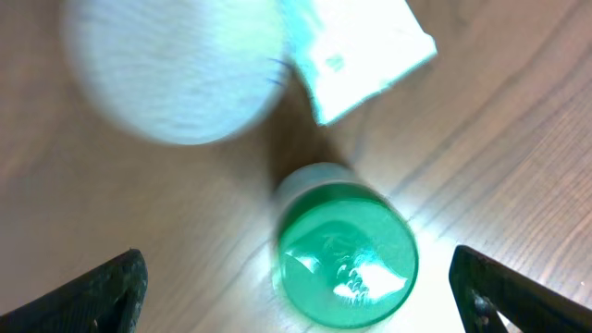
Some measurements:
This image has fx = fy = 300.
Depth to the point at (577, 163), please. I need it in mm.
Approximately 216 mm.
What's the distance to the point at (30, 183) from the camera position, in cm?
The point at (30, 183) sits about 20 cm away.
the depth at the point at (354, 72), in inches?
7 in.
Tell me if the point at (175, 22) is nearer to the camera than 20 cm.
yes
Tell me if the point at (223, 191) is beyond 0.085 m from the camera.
yes
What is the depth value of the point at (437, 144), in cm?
Maybe 21 cm.
